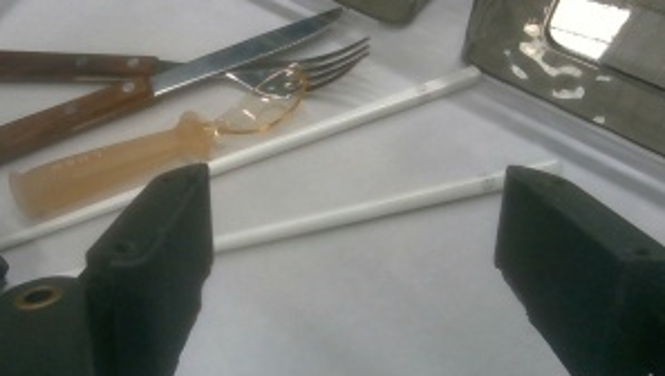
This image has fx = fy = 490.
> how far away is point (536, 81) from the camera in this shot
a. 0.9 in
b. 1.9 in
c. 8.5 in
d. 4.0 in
c. 8.5 in
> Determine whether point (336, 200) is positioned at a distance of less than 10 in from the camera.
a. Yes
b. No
a. Yes
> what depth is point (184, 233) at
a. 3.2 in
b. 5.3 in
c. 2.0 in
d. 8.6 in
a. 3.2 in
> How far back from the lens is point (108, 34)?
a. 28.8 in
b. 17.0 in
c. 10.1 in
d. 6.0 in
c. 10.1 in
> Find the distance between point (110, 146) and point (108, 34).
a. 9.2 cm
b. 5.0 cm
a. 9.2 cm
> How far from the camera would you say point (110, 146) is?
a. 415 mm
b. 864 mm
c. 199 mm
c. 199 mm
